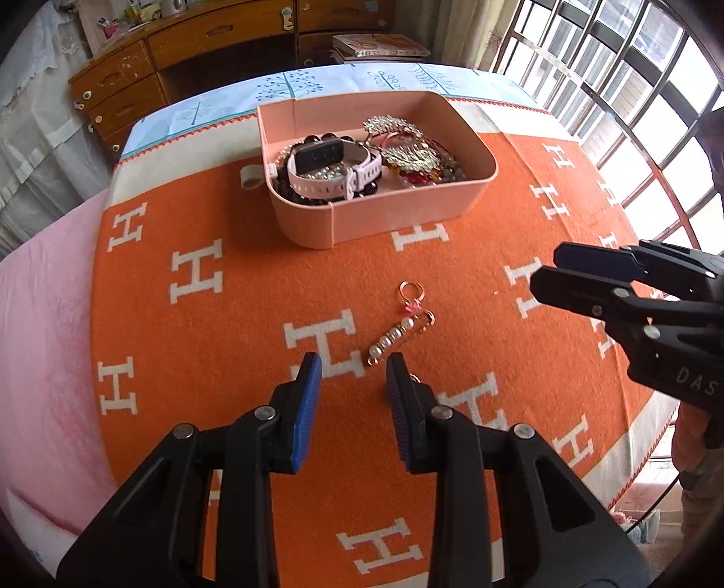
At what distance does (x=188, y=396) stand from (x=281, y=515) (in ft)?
0.332

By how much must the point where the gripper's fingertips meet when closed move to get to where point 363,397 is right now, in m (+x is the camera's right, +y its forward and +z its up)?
(0.005, 0.032, -0.036)

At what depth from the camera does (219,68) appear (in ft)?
2.576

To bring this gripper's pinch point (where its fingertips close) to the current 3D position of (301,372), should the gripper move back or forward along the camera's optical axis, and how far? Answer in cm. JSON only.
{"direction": "back", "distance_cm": 3.0}

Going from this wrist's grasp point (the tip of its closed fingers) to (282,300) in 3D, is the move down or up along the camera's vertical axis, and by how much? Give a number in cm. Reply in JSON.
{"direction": "up", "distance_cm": 2.4}

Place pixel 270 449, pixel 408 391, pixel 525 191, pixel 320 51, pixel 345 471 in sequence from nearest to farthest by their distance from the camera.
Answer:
pixel 270 449
pixel 408 391
pixel 345 471
pixel 525 191
pixel 320 51

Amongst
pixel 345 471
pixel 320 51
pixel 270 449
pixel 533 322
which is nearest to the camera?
pixel 270 449

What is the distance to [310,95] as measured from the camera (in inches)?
10.95

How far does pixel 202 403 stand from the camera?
152mm

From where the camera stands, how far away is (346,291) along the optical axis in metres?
0.187

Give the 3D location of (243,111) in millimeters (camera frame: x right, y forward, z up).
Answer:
(-131, 262, 201)

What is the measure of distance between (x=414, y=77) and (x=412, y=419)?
421 millimetres

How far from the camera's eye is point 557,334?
0.184 m

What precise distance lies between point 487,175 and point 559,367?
16.9 cm

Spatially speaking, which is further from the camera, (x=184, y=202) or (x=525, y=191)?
(x=525, y=191)

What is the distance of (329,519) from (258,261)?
18.5cm

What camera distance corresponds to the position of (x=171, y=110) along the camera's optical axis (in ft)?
0.886

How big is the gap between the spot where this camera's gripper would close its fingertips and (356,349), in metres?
0.044

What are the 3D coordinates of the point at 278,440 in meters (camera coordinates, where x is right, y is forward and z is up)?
(-0.022, 0.069, -0.045)

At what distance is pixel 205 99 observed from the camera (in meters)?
0.277

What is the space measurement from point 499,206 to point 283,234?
0.632 feet

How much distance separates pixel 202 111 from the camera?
0.868 feet

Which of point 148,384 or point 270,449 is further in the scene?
point 148,384

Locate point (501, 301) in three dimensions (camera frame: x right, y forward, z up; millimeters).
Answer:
(111, 192, -14)

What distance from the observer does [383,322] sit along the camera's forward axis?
18.1cm

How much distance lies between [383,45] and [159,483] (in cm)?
90.1

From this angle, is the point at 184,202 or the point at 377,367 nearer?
the point at 377,367
